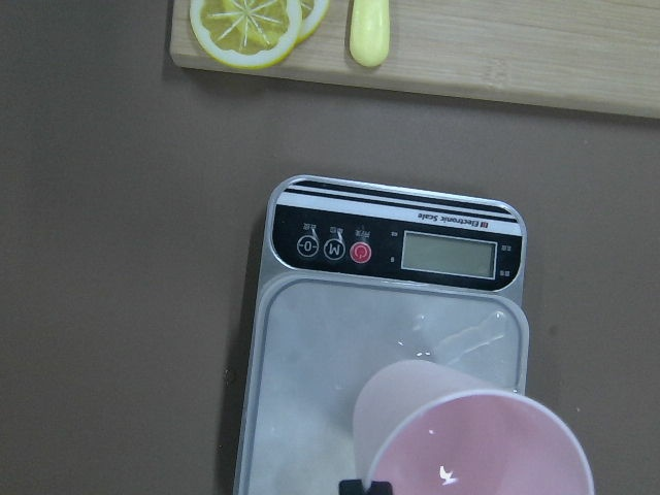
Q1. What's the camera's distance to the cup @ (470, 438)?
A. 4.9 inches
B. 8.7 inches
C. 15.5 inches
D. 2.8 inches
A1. B

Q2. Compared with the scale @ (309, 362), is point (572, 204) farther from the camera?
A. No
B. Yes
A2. B

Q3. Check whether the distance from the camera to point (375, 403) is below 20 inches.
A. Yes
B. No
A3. A

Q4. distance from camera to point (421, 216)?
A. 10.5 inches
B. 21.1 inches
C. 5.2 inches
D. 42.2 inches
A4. A

